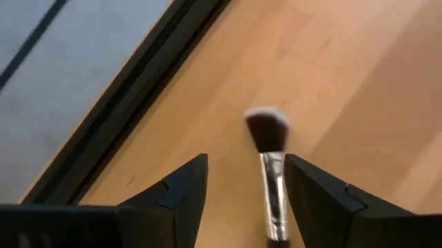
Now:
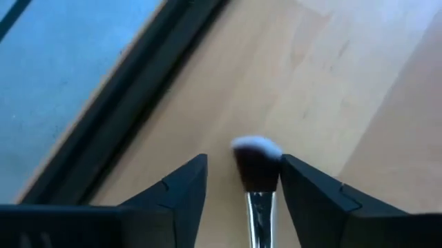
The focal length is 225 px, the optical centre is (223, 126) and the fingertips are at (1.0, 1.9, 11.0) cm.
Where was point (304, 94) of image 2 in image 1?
[288, 82]
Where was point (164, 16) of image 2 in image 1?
[172, 11]
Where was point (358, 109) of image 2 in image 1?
[336, 96]
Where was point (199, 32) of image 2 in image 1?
[202, 25]
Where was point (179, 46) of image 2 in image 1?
[184, 37]
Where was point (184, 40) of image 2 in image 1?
[188, 33]
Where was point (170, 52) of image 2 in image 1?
[176, 42]
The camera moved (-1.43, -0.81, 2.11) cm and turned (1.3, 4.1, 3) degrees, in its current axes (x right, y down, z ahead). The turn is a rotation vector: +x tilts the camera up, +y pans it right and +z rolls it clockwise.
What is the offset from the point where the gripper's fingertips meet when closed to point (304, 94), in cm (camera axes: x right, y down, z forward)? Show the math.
In image 1: (288, 82)
Lens distortion: small
Corrected for the turn = (288, 82) rotated by (-1.3, -4.1, -3) degrees = (268, 85)
Parallax in x = 268 − 304 = -36 px
Pixels from centre = 268 − 223 = 45 px
Depth = (focal length × move right − pixels from centre × move ahead) ÷ parallax = (225 × (-1.43) − 45 × 2.11) ÷ (-36) = (-321.75 − 94.95) ÷ (-36) = -416.7 ÷ (-36) = 11.6 cm
Right of the camera = (x − centre x) × depth ÷ focal length = (304 − 223) × 11.6 ÷ 225 = 4.2 cm
Down from the camera = (y − centre y) × depth ÷ focal length = (94 − 126) × 11.6 ÷ 225 = -1.6 cm
From the fingertips = (right, down, depth) − fingertips = (4.2, -1.6, 11.6) − (1.0, 1.9, 11.0) = (3.2, -3.5, 0.6) cm
Would the fingertips close on that exact spot? no
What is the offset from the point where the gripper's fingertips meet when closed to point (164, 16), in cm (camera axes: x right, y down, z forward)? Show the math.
In image 1: (172, 11)
Lens distortion: small
Corrected for the turn = (172, 11) rotated by (-1.3, -4.1, -3) degrees = (150, 18)
Parallax in x = 150 − 164 = -14 px
Pixels from centre = 150 − 223 = -73 px
Depth = (focal length × move right − pixels from centre × move ahead) ÷ parallax = (225 × (-1.43) − (-73) × 2.11) ÷ (-14) = (-321.75 − (-154.03)) ÷ (-14) = -167.72 ÷ (-14) = 12.0 cm
Right of the camera = (x − centre x) × depth ÷ focal length = (164 − 223) × 12.0 ÷ 225 = -3.1 cm
Down from the camera = (y − centre y) × depth ÷ focal length = (16 − 126) × 12.0 ÷ 225 = -5.9 cm
From the fingertips = (right, down, depth) − fingertips = (-3.1, -5.9, 12.0) − (1.0, 1.9, 11.0) = (-4.1, -7.8, 1.0) cm
Would the fingertips close on that exact spot? no
